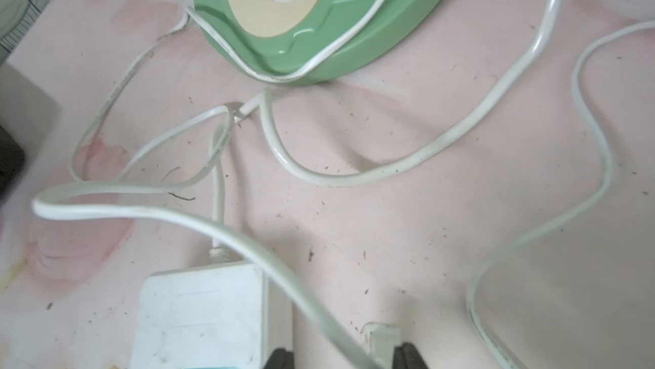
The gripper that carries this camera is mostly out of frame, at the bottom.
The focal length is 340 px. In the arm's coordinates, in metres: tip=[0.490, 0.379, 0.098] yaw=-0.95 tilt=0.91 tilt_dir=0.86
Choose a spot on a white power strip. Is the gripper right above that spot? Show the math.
White power strip: pixel (214, 314)
Spot straight below the gripper: (343, 365)
Error right in the image ≈ -0.078 m
Error up in the image ≈ 0.015 m
Image right, in the arm's axes = (cos(yaw), sin(yaw)) = (cos(-0.95), sin(-0.95)) = (0.582, -0.813)
Image up, in the arm's axes = (-sin(yaw), cos(yaw)) = (0.813, 0.582)
Move = error right × image right + error up × image up = -0.078 × (0.582, -0.813) + 0.015 × (0.813, 0.582) = (-0.033, 0.072) m
Goal = tip + move = (0.490, 0.379) + (-0.033, 0.072) = (0.457, 0.451) m
Distance to move = √((-0.033)² + 0.072²) = 0.079 m
Lined up (within 0.02 m)? 0.079 ≥ 0.02, so no
